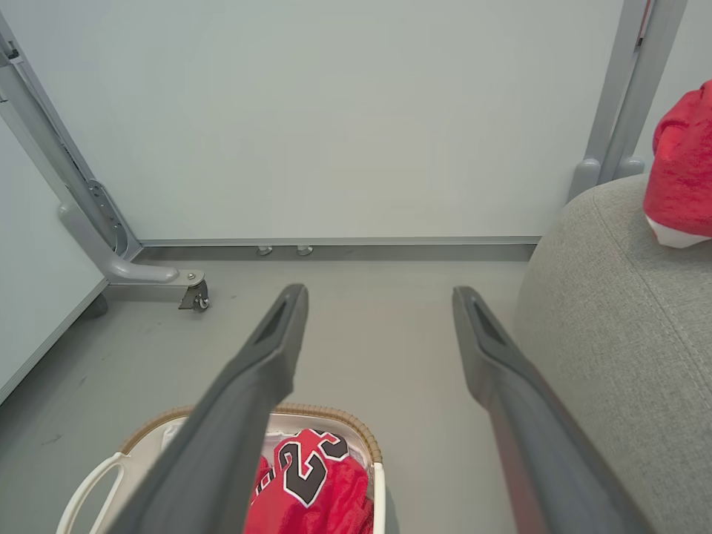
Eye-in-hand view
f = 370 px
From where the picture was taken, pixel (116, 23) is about 558 mm away.
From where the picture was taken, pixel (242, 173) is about 703 mm away.
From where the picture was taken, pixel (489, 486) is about 451 mm away.
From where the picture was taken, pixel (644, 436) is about 211 mm away.
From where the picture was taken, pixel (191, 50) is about 571 mm away.
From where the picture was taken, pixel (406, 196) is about 682 mm away.
